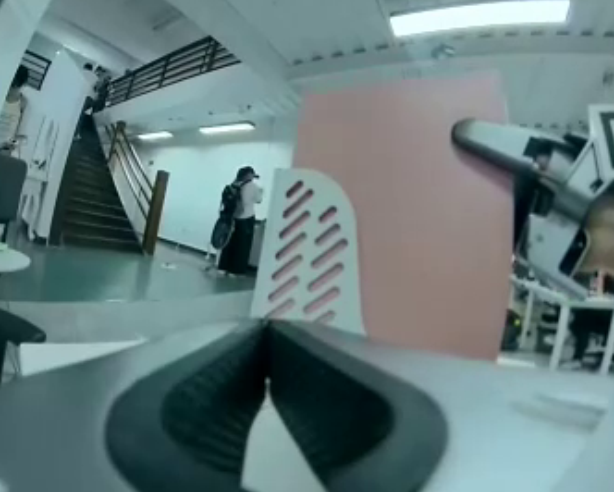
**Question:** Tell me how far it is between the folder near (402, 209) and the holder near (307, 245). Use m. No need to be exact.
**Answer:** About 0.11 m, straight-line.

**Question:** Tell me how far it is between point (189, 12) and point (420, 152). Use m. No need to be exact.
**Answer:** About 2.37 m, straight-line.

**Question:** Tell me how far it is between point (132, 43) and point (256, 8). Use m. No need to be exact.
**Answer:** About 4.57 m, straight-line.

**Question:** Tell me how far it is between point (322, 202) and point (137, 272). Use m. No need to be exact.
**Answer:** About 2.84 m, straight-line.

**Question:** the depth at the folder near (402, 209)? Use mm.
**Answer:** About 268 mm.

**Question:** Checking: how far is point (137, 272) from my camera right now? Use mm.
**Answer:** About 2543 mm from the camera.

